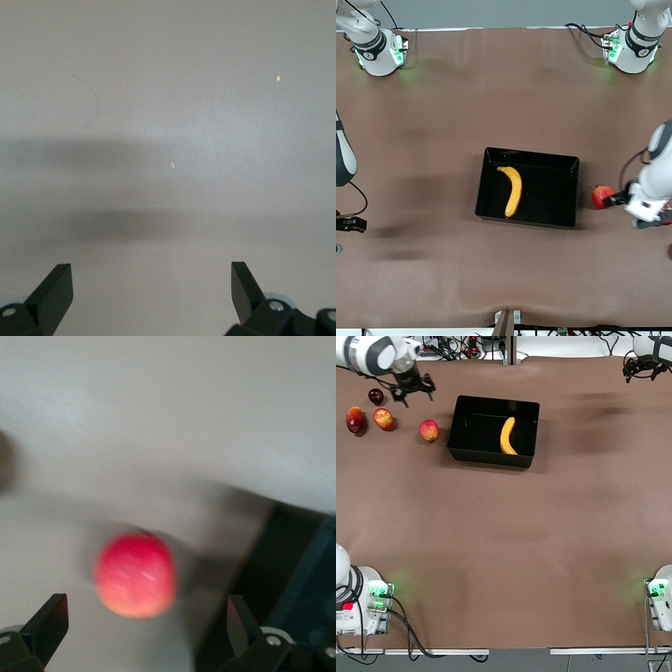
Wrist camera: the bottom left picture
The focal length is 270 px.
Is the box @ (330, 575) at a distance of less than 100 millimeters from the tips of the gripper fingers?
no

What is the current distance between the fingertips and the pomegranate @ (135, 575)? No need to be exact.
68 millimeters

